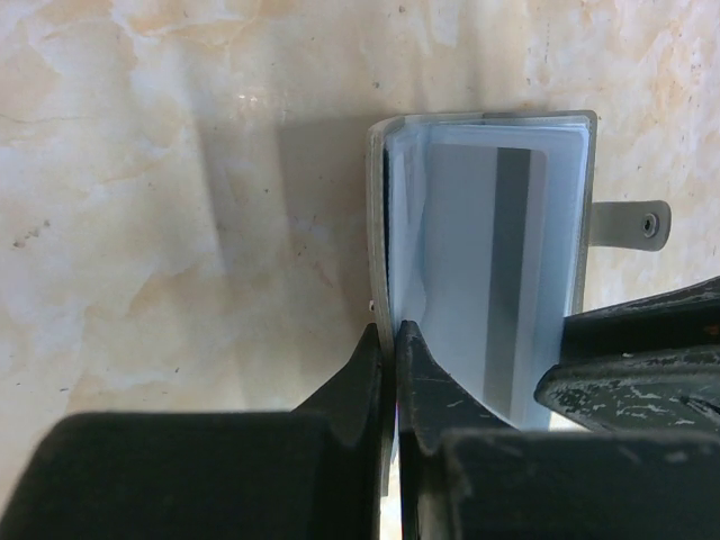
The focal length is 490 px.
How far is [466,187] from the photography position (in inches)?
5.87

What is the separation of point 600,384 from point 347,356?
0.090 metres

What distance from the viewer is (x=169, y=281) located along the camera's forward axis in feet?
0.456

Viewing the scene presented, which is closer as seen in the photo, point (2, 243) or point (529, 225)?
point (2, 243)

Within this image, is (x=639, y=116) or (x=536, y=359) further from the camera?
(x=639, y=116)

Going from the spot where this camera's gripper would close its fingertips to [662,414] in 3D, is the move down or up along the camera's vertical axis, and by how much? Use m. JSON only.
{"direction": "down", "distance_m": 0.018}

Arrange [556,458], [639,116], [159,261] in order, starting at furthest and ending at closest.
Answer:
[639,116]
[159,261]
[556,458]

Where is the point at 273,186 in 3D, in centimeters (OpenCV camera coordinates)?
(-2.6, -2.5, 14.9)

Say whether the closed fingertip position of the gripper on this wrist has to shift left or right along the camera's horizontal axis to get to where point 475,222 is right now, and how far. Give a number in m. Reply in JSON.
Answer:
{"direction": "right", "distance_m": 0.025}

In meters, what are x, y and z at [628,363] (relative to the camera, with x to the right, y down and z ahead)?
(0.068, 0.024, 0.118)

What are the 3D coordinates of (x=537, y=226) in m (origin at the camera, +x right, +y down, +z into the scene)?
(0.051, -0.013, 0.137)

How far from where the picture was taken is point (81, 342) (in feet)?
0.427

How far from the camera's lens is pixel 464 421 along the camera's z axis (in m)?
0.076

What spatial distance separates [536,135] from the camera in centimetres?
13.6

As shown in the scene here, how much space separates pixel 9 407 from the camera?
0.125 meters

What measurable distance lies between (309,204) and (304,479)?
13.1 cm

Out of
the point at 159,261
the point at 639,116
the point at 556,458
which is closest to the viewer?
the point at 556,458

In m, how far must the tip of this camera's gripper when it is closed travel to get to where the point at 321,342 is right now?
0.034

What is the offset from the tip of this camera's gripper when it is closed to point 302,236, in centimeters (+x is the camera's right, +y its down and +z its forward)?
(-2.9, -3.0, 0.9)

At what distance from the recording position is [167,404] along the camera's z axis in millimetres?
147

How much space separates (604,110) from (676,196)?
11.0 cm

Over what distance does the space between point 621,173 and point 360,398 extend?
0.769 ft

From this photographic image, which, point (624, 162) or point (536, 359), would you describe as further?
point (624, 162)

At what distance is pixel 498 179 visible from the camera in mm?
143

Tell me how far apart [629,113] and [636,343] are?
6.63 inches

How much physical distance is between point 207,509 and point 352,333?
14.9cm

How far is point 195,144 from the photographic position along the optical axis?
134 millimetres
